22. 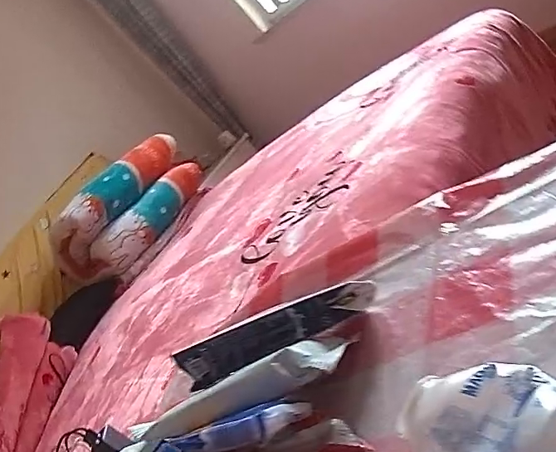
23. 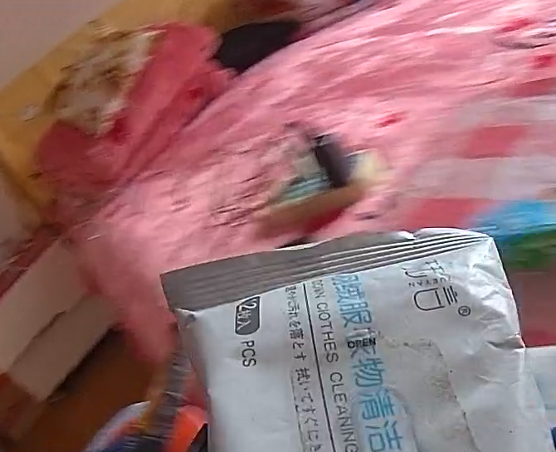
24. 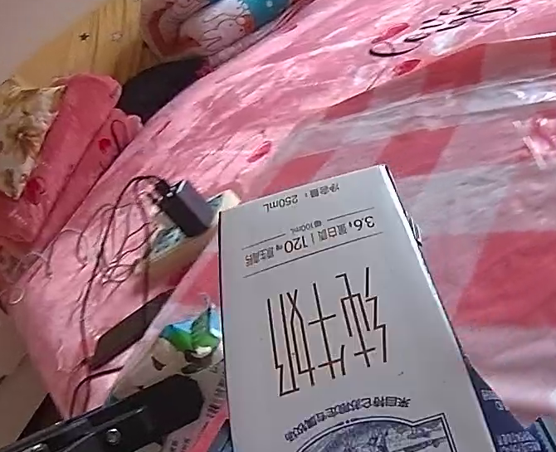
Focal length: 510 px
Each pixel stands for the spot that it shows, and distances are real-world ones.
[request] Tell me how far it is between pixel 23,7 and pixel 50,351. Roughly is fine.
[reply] 1.85 m
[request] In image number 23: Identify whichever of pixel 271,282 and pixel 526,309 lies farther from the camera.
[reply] Pixel 526,309
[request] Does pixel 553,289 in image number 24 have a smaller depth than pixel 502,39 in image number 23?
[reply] Yes
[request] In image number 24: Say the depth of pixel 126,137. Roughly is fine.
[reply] 1.80 m
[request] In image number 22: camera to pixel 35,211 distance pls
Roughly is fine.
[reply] 2.47 m
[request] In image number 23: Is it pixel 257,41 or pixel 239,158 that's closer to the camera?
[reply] Pixel 239,158
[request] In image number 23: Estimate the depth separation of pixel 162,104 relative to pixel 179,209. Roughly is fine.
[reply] 0.58 m
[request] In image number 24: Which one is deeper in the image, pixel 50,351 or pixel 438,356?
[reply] Pixel 50,351
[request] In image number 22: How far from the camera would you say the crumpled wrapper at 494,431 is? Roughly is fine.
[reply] 0.17 m
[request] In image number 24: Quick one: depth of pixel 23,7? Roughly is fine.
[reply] 1.98 m
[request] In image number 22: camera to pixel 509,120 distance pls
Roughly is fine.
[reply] 0.97 m
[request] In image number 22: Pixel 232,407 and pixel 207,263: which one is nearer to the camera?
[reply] Pixel 232,407
